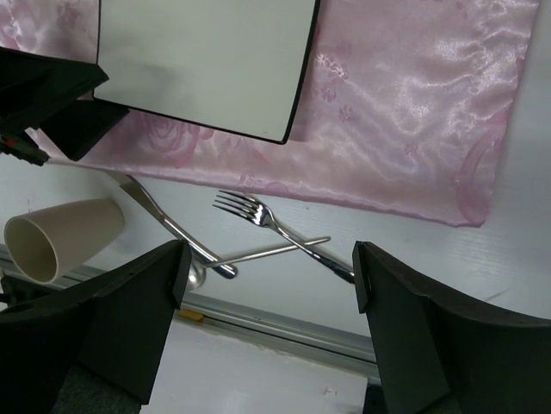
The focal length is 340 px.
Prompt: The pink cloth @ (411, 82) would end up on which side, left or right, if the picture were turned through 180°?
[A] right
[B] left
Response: [B]

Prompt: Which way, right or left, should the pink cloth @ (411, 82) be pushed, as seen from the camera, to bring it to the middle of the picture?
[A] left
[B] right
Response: [A]

